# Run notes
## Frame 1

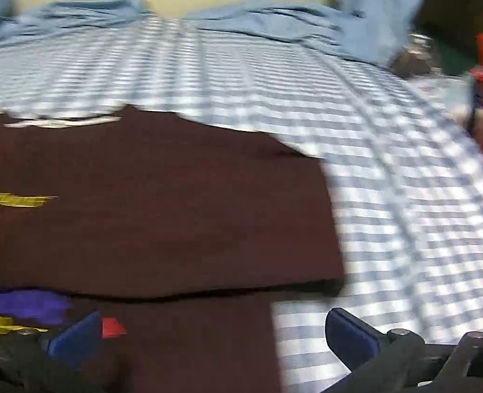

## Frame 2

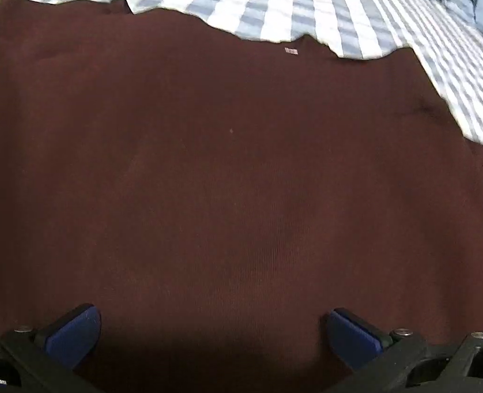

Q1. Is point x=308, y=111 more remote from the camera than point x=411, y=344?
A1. Yes

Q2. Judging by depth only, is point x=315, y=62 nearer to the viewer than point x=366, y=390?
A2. No

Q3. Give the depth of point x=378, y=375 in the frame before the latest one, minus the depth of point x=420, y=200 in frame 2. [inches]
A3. -6.2 inches

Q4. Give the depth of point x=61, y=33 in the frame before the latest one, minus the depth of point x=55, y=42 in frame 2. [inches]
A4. 25.7 inches

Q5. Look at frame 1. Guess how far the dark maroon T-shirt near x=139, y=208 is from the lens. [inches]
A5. 13.3 inches

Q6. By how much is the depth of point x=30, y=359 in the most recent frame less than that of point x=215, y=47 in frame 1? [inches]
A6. 30.2 inches

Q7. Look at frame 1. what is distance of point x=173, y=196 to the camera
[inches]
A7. 14.1 inches

